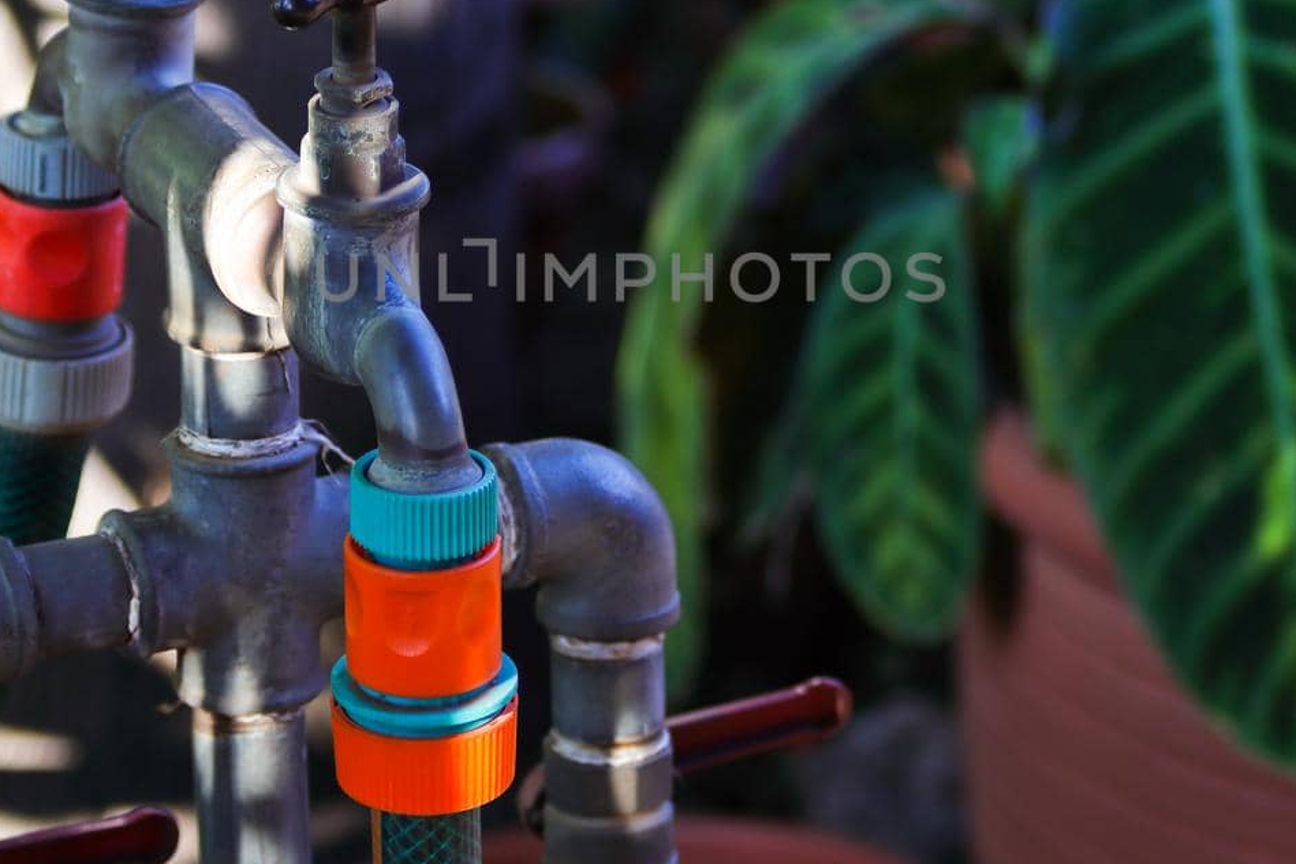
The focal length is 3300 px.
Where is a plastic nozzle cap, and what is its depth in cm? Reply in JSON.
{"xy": [424, 519], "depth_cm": 68.4}
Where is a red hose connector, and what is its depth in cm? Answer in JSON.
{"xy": [56, 257], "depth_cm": 81.0}
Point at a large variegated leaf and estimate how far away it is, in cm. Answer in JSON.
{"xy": [1247, 329], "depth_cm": 109.1}
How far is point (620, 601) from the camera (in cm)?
77.1
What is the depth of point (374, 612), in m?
0.692
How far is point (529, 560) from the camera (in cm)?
75.4
